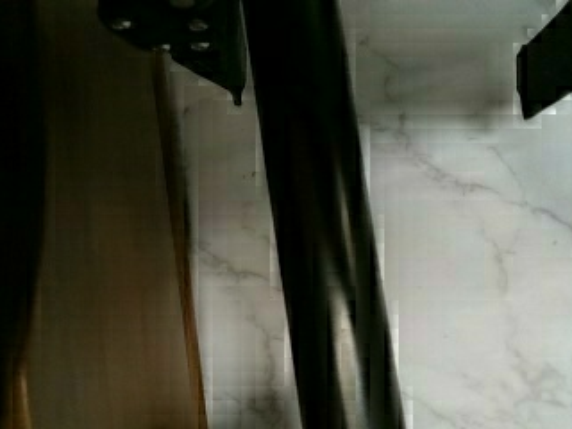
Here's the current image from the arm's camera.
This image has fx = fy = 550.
For this image, determine the depth of the spot at (345, 208). (Unit: cm) No need to be exact.
11 cm
How far apart are the spot at (501, 277) and the spot at (538, 390) in real space, point to point in cm? No need to be exact.
4 cm
What is the depth value of the spot at (379, 238) in cm? No need to be exact.
20 cm
The spot at (512, 50) is how far from the camera in cm? No need to be exact.
20 cm
i need the depth for the spot at (501, 277)
(Unit: cm) No need to be exact.
19 cm
i need the depth for the spot at (372, 20)
(Unit: cm) No need to be exact.
20 cm
